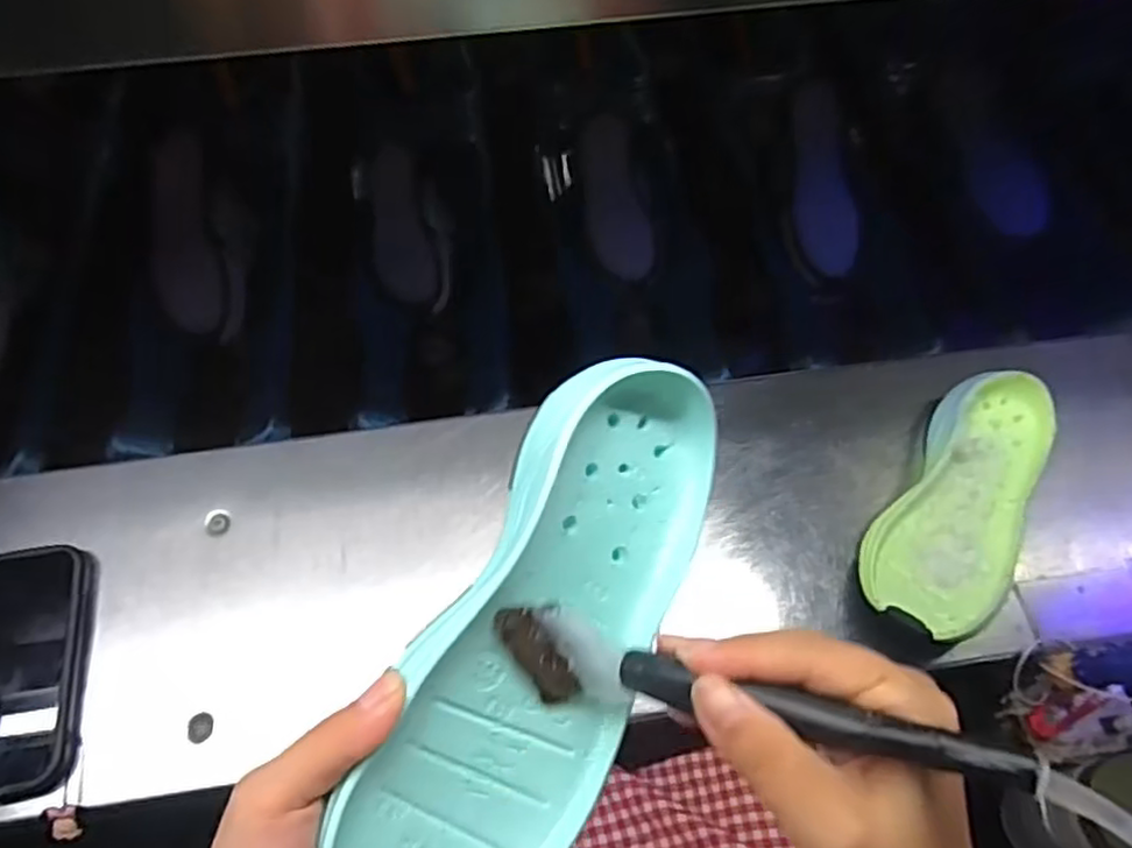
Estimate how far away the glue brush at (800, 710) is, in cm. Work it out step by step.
Edge pixels: (493, 621), (1033, 788)
True size across the view ~ 18.1 cm
Size in pixels = sqrt((1033 - 493)**2 + (788 - 621)**2) = 565 px
Focal length ~ 760 px
Depth = focal length * true size / size in pixels = 760 * 18.1 / 565 = 24.3 cm
